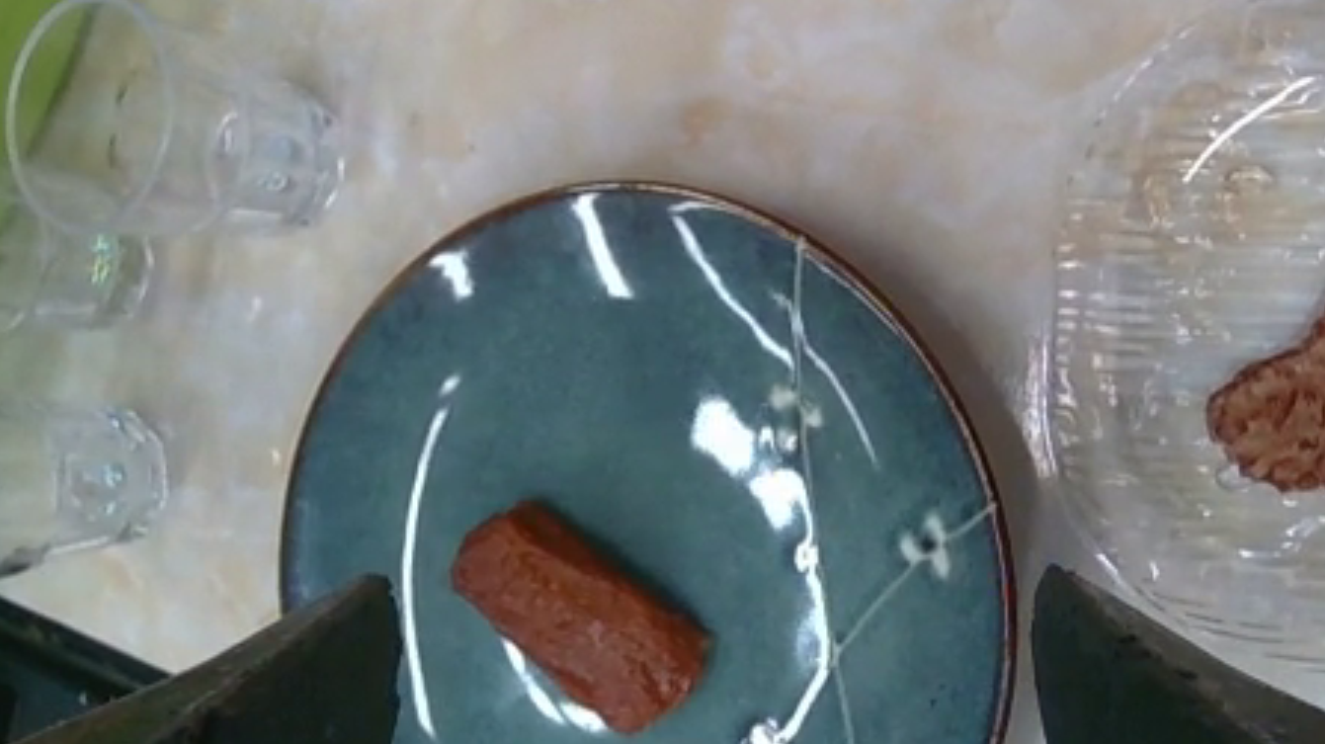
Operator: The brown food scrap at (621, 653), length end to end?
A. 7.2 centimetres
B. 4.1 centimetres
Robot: A.
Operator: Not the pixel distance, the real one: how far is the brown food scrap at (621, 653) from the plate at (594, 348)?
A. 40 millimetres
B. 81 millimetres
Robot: B.
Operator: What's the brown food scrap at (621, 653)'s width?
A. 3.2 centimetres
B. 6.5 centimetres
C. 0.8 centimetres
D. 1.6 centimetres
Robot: A.
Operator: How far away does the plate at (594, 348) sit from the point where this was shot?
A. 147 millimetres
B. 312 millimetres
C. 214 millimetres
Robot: B.
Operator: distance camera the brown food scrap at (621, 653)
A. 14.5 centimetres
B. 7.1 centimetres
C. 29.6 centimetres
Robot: C.
